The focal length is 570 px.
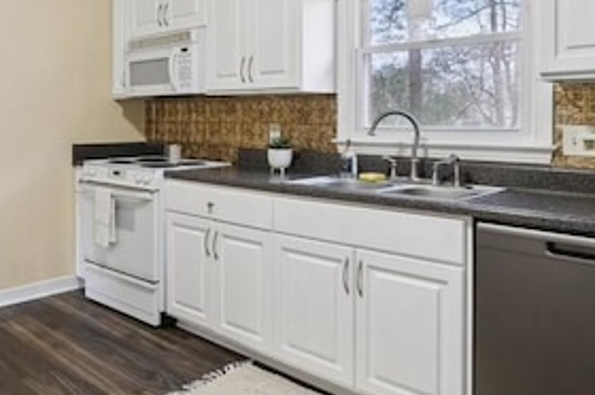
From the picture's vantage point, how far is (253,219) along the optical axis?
2.69 metres

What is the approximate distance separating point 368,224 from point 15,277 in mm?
2325

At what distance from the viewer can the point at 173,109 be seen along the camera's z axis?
4.01 meters

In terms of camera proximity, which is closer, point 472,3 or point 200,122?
point 472,3

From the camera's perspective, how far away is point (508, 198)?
232 centimetres

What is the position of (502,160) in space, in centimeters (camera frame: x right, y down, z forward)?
(84, -18, 264)

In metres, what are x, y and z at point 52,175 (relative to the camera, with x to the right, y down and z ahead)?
(-1.62, -0.15, 3.56)

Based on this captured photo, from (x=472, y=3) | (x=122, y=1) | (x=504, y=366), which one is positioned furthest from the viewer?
(x=122, y=1)

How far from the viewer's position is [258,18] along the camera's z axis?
2934 mm

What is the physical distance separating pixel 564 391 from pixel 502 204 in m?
0.58

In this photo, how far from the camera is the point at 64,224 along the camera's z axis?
12.0ft

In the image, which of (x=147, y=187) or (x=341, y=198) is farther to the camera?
(x=147, y=187)

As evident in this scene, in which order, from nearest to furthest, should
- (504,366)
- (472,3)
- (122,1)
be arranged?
1. (504,366)
2. (472,3)
3. (122,1)

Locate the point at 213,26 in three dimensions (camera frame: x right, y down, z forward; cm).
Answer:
(-48, -98, 313)

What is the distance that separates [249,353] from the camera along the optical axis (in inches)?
113

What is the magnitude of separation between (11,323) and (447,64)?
105 inches

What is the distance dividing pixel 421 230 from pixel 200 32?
176 cm

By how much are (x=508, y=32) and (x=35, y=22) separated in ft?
8.82

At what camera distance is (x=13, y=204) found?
335 cm

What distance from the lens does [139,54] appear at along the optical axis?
3571 millimetres

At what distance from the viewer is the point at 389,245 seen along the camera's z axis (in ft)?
7.48

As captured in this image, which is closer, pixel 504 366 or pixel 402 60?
pixel 504 366

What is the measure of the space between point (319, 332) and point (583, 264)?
104 cm
